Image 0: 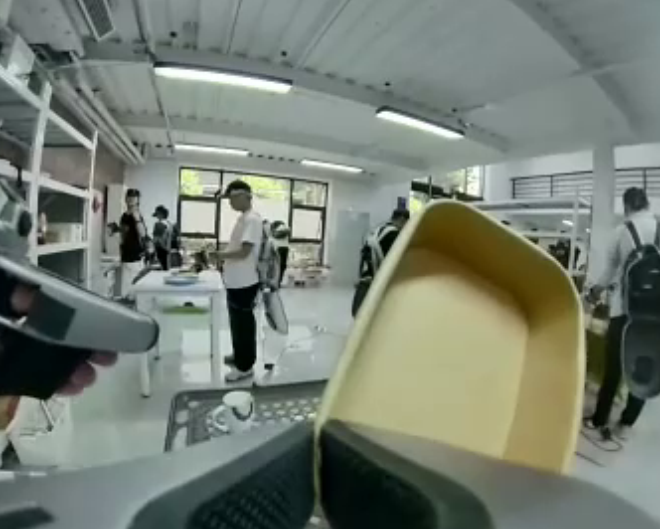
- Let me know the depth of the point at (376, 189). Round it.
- 568 cm.
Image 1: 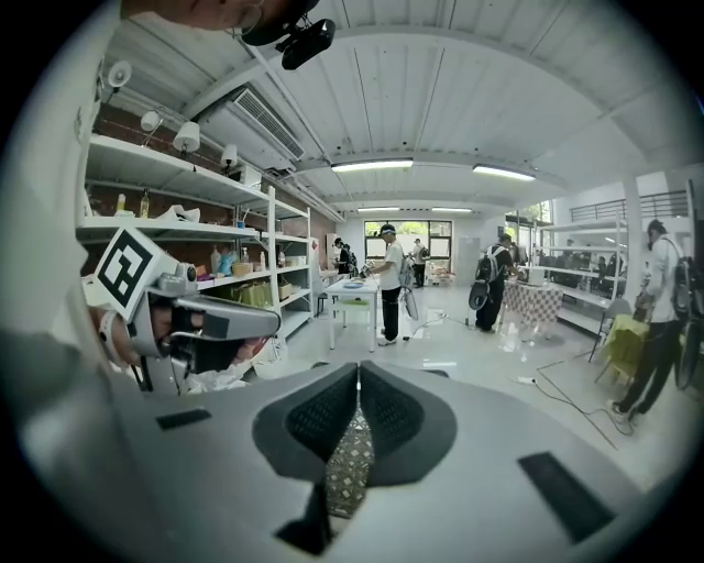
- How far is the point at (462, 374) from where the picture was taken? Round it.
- 139 cm.
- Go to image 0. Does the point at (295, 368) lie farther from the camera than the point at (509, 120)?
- No.
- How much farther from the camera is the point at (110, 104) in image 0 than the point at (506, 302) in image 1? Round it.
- 120 cm.
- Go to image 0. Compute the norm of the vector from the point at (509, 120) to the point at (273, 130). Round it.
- 345 cm.
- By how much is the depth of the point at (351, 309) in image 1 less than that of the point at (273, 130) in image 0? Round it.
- 262 cm.
